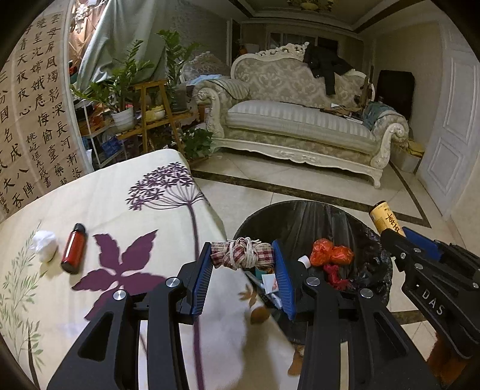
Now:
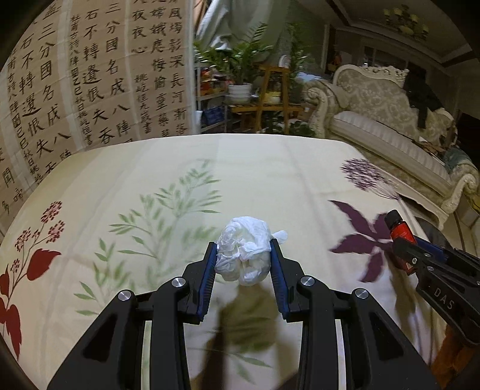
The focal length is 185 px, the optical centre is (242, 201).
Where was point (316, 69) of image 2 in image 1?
[220, 68]
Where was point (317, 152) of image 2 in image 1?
[119, 177]
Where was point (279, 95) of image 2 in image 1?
[162, 108]
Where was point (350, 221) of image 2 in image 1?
[99, 255]
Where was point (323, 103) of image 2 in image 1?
[214, 101]
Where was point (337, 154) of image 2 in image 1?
[141, 170]
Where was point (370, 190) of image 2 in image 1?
[146, 206]
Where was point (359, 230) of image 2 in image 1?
[104, 264]
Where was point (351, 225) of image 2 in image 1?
[98, 260]
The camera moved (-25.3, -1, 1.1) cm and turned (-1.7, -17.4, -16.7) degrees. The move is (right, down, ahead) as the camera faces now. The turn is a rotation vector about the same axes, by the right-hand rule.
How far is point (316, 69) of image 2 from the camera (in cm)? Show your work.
Match in image 1: (220, 68)
Lens distortion: too large to triangulate
Depth ≈ 288.8 cm
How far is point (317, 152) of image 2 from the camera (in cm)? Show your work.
Match in image 1: (119, 177)
Lens distortion: too large to triangulate
Depth ≈ 32.1 cm
